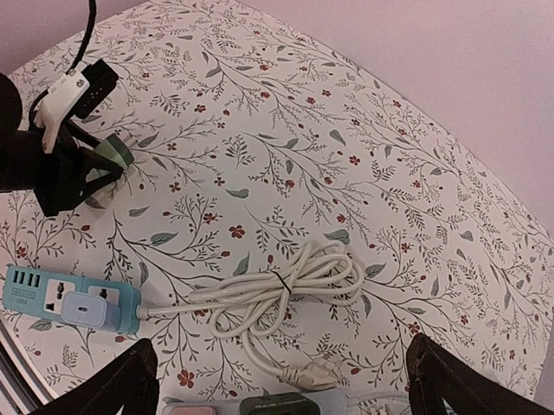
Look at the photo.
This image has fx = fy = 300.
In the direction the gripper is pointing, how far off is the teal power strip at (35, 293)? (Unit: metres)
Looks like 0.100 metres.
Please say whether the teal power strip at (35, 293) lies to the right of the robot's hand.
No.
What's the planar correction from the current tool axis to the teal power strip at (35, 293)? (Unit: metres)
Shift 0.245 metres to the left and 0.085 metres down.
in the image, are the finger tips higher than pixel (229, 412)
Yes.
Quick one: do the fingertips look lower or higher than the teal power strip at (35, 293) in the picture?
The fingertips are lower in the picture.
